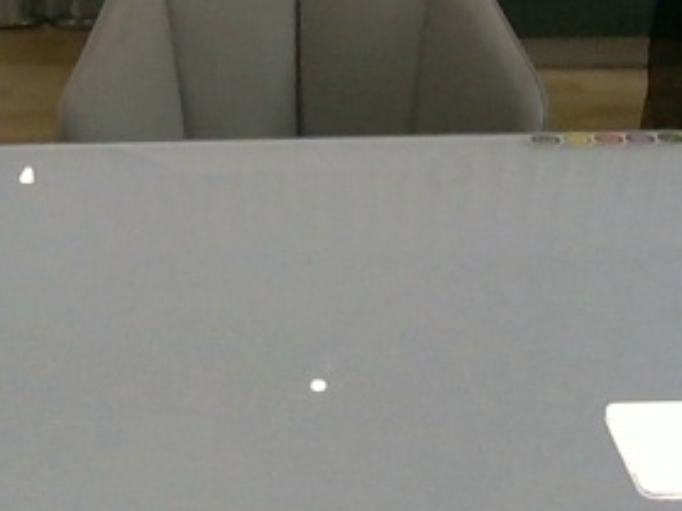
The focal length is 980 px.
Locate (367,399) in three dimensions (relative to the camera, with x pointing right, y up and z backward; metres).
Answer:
(0.014, -0.082, -0.553)

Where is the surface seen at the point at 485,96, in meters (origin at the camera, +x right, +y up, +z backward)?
(0.133, 0.148, -0.932)

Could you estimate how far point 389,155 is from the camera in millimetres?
875

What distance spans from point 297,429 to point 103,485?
109 mm

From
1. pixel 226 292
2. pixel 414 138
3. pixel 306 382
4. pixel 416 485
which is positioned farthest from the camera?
pixel 414 138

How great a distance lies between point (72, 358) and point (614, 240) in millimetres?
406

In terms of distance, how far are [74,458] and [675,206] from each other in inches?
20.49

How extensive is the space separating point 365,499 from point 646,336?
240 mm

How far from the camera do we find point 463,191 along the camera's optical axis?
812mm

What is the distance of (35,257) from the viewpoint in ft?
2.268

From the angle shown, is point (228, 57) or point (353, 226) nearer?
point (353, 226)

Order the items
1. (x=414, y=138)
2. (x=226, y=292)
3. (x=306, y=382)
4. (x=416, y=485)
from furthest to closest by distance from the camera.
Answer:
(x=414, y=138) > (x=226, y=292) > (x=306, y=382) > (x=416, y=485)

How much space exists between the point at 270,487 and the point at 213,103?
1.813ft

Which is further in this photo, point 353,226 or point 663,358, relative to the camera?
point 353,226

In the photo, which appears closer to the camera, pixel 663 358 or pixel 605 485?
pixel 605 485

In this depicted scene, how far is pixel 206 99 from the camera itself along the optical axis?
959 mm

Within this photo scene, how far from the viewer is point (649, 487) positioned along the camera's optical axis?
49.9cm

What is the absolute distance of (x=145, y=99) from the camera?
3.032ft

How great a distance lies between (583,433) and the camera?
0.535m

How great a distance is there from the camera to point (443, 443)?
0.523 meters

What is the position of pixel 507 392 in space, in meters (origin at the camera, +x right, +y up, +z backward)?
(0.094, -0.078, -0.566)

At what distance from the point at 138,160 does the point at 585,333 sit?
422 mm

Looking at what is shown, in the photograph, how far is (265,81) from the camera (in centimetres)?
96.0
